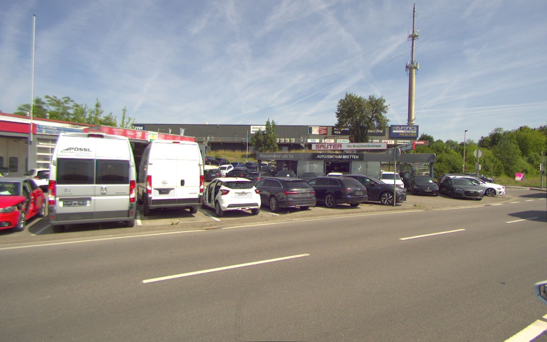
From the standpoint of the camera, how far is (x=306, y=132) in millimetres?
74848

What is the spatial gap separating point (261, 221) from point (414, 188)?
16802 millimetres

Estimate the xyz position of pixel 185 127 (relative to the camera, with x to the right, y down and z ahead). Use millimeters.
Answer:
(-24747, -12051, 77154)

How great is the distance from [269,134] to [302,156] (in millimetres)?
35498

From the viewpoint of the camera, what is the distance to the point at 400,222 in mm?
9362

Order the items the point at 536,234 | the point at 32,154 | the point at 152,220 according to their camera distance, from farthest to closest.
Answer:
the point at 32,154, the point at 152,220, the point at 536,234

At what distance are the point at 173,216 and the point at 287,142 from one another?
66.0m

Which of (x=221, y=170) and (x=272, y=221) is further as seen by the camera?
(x=221, y=170)

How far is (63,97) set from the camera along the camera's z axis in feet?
126

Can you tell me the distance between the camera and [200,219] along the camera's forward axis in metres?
9.01

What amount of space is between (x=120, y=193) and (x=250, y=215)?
4.30m

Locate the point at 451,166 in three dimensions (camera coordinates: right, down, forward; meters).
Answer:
(32.23, -1.12, 51.33)

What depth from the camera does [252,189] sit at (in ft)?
36.4

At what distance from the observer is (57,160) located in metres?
7.21

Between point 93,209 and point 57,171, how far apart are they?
126 cm

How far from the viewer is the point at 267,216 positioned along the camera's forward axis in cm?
992

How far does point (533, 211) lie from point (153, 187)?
16509 mm

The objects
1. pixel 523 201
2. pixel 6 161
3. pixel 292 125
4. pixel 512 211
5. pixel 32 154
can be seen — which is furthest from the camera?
pixel 292 125

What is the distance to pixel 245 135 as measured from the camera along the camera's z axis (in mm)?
76065

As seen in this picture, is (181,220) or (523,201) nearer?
(181,220)

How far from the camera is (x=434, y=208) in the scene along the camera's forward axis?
1367 centimetres

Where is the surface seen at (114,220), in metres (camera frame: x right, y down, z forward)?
(-5.26, 1.49, 9.19)

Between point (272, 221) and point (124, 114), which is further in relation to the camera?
point (124, 114)
